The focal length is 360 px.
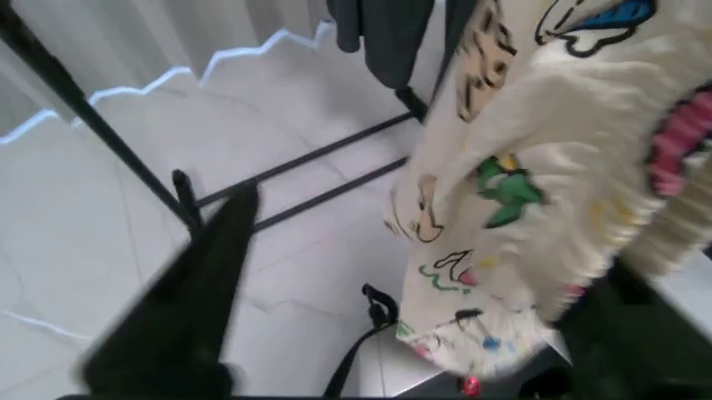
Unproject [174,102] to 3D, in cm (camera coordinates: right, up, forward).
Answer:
(-57.4, 31.7, 114.7)

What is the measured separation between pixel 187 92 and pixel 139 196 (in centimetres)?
39.5

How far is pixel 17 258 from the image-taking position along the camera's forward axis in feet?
2.903

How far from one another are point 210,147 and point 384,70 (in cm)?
58.9

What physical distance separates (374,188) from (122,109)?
841 millimetres

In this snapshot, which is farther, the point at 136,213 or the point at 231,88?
the point at 231,88

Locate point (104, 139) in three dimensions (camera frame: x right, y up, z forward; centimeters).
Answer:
(-40.0, 10.0, 57.2)

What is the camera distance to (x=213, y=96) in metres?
1.161

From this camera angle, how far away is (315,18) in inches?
49.57

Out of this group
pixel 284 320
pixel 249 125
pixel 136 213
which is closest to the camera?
pixel 284 320

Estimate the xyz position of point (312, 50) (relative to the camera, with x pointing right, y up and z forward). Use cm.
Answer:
(-14.8, 53.5, 127.2)

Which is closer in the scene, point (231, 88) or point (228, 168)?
point (228, 168)

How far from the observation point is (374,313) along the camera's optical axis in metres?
0.778

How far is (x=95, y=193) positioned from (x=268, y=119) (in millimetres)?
519

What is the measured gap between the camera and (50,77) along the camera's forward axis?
1.545 feet

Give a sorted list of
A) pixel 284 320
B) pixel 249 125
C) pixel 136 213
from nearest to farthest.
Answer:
pixel 284 320
pixel 136 213
pixel 249 125

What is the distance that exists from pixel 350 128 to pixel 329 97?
0.150 m

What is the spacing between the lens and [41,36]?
3.104ft

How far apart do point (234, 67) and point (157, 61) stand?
23.5 centimetres

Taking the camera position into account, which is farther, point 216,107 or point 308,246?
point 216,107

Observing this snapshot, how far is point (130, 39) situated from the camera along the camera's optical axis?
1052mm

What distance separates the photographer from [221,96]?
1.161m

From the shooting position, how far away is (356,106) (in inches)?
44.38
